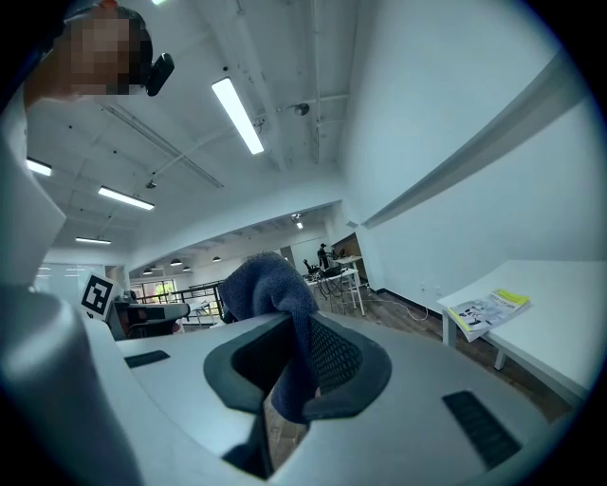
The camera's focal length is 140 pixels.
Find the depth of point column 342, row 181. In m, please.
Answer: 3.04
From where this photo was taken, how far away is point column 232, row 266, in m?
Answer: 4.95
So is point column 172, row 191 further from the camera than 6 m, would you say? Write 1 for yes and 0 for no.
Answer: 0
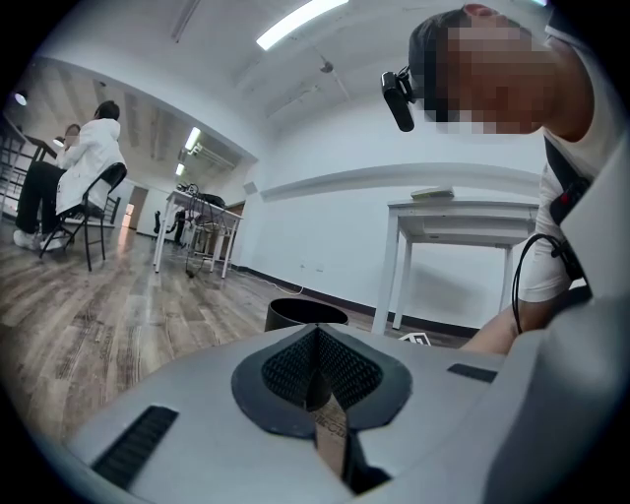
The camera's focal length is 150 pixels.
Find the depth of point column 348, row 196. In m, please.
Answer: 1.68
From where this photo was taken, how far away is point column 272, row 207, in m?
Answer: 2.51
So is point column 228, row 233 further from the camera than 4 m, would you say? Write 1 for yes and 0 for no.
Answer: 0
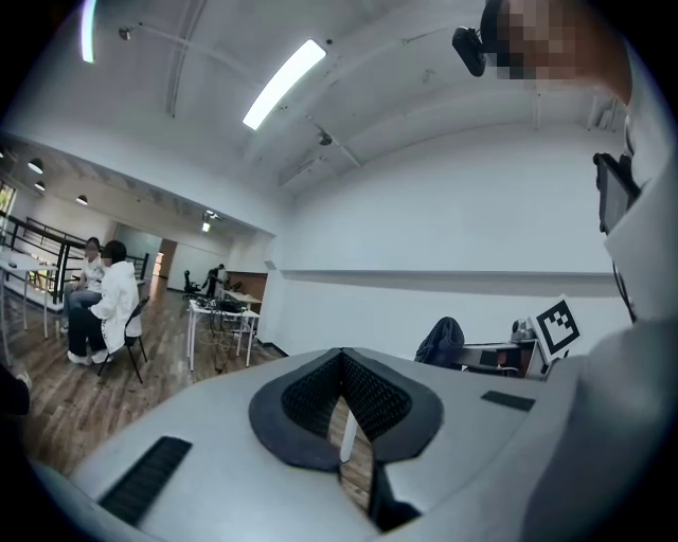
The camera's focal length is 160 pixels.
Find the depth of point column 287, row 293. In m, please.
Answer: 2.83
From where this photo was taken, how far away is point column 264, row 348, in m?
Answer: 2.58
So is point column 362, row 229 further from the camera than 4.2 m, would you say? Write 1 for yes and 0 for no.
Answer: 0
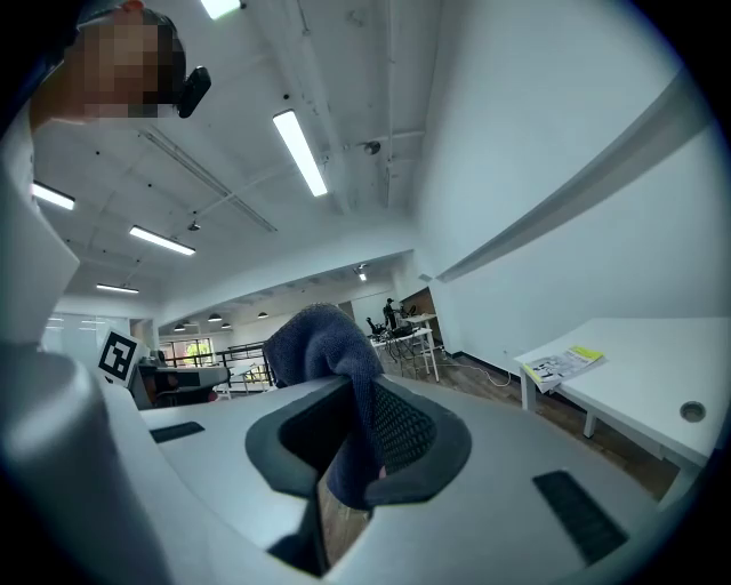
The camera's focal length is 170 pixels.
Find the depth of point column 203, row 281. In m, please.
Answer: 3.63
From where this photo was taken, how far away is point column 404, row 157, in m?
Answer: 2.02
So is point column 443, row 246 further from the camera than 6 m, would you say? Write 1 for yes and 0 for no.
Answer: 0
